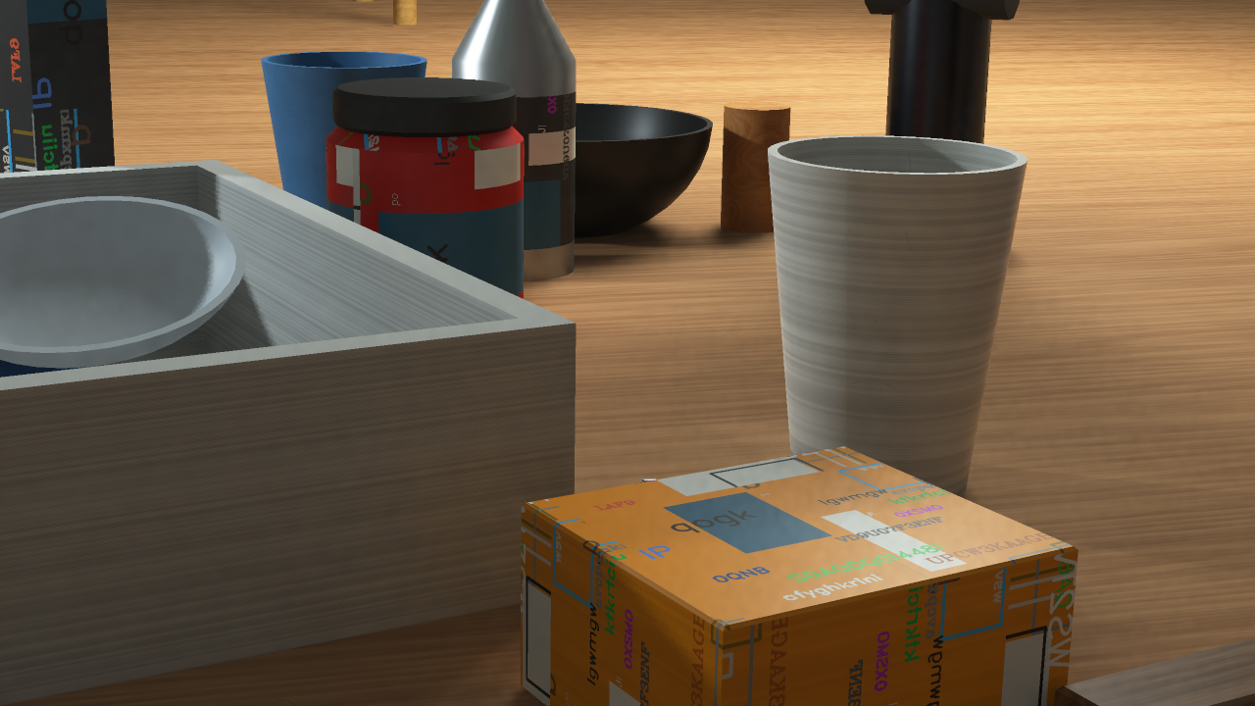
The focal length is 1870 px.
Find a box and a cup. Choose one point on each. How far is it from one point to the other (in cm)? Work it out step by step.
Box: at (790, 592), depth ≈ 38.3 cm
Cup: at (891, 292), depth ≈ 55.0 cm
Gap across the image ≈ 8.0 cm
Depth gap = 55.0 − 38.3 = 16.7 cm
Total distance = √(gap across the image² + depth gap²) = √(8.0² + 16.7²) = 18.5 cm
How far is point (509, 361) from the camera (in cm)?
47.9
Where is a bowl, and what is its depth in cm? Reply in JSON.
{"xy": [109, 278], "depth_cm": 56.5}
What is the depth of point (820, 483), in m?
0.451
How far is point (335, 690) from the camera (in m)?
0.443
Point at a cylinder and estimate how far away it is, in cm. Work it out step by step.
Pixel: (750, 163)
Edges: (753, 232), (757, 102)
Size in the image = √((757 − 753)² + (232 − 102)²) = 130 px
True size ≈ 6.9 cm
Distance from the camera = focal length × true size / size in the image = 1870 × 6.9 / 130 = 99.3 cm
